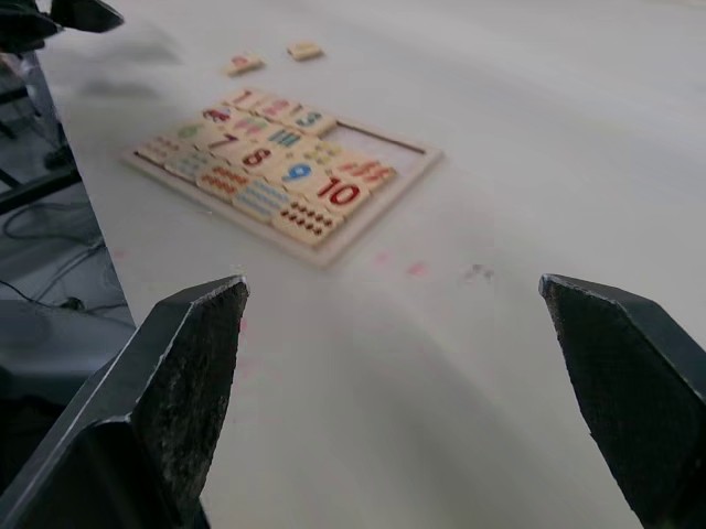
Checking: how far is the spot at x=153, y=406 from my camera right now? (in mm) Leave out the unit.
59
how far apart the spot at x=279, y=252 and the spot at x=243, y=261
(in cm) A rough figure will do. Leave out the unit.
2
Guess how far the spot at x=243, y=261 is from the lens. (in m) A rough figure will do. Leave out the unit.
0.24
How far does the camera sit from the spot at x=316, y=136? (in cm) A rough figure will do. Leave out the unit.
32
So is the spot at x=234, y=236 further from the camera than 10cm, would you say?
yep
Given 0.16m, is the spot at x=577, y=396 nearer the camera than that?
yep
